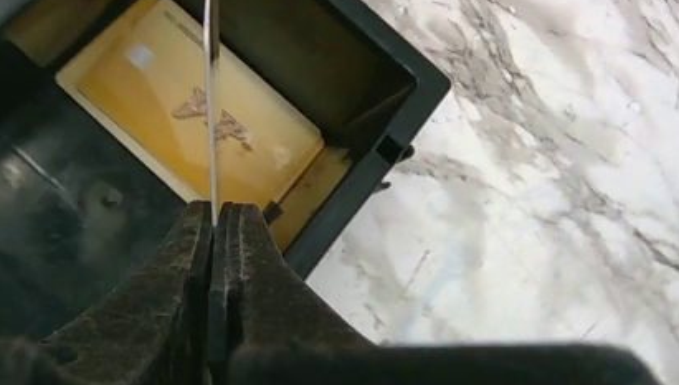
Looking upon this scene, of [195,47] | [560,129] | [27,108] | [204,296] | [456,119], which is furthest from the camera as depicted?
[560,129]

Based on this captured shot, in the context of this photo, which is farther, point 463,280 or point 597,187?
point 597,187

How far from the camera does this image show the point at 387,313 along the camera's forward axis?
11.74 inches

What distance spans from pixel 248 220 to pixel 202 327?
4.3cm

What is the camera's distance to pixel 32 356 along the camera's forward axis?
0.109ft

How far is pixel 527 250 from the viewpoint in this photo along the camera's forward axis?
0.330 metres

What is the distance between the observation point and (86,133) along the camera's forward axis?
0.260m

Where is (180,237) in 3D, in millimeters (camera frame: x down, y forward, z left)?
(7, 118, 27)

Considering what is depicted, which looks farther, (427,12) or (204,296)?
(427,12)

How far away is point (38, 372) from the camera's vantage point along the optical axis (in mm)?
34

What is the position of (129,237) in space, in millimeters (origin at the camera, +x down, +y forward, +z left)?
(16, 259, 78)

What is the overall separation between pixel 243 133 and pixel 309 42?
5.2 cm

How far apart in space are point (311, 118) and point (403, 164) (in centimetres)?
4.9

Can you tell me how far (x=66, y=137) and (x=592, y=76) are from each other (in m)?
0.252

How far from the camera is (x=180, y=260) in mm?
106

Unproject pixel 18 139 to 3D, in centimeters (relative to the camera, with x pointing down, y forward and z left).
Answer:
(-1.9, 25.0, 11.7)

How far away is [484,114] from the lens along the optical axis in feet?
1.100

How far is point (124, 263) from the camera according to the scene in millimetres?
257

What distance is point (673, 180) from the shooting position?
1.214 ft

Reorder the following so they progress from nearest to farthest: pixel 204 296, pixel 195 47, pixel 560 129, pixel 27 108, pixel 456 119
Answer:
pixel 204 296 < pixel 27 108 < pixel 195 47 < pixel 456 119 < pixel 560 129

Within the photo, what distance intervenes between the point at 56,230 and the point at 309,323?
191mm

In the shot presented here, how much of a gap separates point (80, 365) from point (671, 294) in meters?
0.337

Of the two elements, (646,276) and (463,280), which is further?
(646,276)
